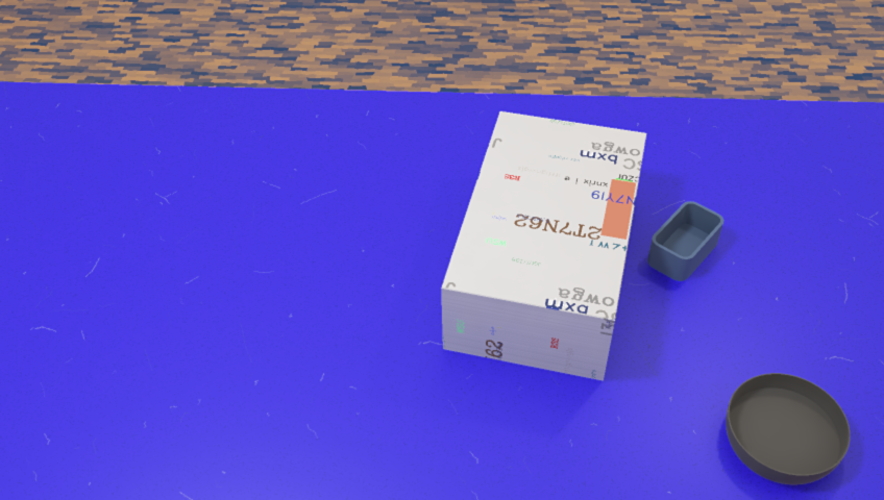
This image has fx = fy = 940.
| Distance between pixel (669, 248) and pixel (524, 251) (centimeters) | 20.0 |
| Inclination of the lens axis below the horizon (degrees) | 48 |
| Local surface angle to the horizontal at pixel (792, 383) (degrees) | 84 |
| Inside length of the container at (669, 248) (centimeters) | 7.1 |
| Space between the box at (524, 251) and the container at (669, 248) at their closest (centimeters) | 2.4 |
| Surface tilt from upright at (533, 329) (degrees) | 0 |
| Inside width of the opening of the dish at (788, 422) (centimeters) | 10.0 |
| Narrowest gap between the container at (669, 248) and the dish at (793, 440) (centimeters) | 13.8 |
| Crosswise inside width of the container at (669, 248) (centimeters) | 4.0 |
